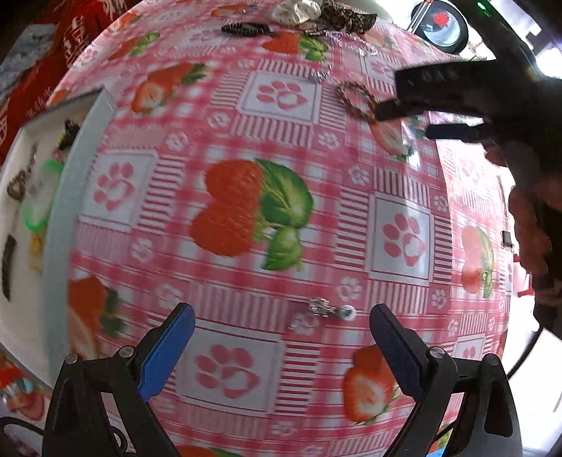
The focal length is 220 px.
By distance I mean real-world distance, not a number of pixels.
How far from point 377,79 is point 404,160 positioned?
12.9 cm

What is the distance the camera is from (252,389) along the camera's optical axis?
0.131 meters

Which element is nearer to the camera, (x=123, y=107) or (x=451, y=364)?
(x=451, y=364)

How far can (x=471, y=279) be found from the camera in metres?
0.173

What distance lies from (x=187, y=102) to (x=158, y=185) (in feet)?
0.301

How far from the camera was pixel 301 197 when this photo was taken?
16.8 cm

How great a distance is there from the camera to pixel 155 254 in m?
0.144

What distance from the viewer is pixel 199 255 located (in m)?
0.149

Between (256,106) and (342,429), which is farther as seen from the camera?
(256,106)

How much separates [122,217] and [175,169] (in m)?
0.058

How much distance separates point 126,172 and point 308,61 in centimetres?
23.3

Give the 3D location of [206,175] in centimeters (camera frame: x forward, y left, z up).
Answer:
(16.3, 5.7, 4.1)

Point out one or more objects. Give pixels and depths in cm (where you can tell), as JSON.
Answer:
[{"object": "green bangle", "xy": [39, 204]}, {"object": "white tray", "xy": [59, 226]}, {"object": "small silver charm", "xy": [321, 309], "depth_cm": 14.9}]

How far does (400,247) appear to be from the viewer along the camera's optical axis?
0.168 m

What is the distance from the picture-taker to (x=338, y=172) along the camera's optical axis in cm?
17.8

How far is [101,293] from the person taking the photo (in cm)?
13.1

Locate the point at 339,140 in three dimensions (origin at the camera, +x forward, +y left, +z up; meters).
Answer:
(0.186, -0.052, 0.080)

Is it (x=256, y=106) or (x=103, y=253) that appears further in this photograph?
(x=256, y=106)
